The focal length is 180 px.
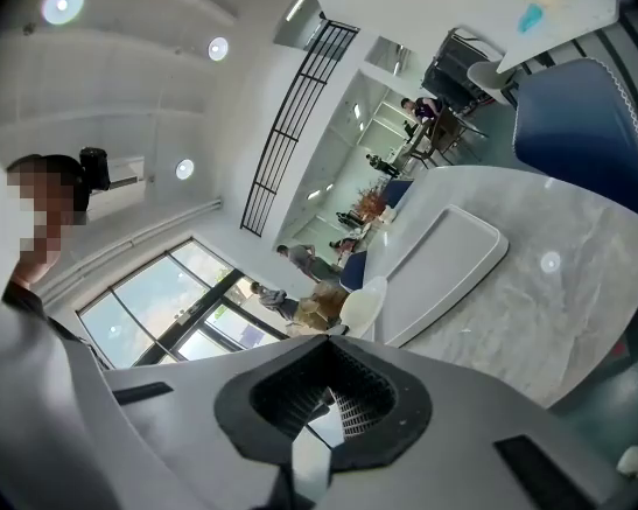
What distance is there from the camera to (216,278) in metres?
3.98

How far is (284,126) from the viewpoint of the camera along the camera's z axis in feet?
11.69

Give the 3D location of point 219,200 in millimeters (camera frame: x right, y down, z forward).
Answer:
(-3013, -1641, 4850)

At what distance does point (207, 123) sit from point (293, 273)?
15.731 ft

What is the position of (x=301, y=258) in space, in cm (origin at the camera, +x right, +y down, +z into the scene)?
(-31.1, 6.2, 312.2)

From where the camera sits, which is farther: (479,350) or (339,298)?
(339,298)

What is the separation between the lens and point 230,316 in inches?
138.37

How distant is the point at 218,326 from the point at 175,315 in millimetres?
902

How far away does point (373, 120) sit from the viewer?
15.375 feet

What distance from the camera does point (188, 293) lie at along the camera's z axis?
335.5 cm

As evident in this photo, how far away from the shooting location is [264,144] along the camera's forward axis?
3.81 m

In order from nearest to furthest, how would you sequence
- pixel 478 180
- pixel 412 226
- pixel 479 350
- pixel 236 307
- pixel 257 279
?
1. pixel 479 350
2. pixel 478 180
3. pixel 412 226
4. pixel 236 307
5. pixel 257 279

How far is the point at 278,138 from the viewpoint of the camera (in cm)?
372.1

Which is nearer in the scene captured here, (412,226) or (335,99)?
(412,226)

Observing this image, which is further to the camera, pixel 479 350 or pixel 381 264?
pixel 381 264

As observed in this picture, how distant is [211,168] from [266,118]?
2155 millimetres

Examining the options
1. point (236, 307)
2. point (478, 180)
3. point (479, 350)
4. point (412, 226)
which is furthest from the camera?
point (236, 307)

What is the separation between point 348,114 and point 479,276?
4992 mm

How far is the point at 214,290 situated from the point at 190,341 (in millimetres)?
1259

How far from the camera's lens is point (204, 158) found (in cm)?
413.9

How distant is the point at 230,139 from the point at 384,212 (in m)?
4.83

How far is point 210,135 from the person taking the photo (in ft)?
12.54

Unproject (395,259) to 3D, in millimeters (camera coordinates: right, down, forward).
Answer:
(301, 19, 655)
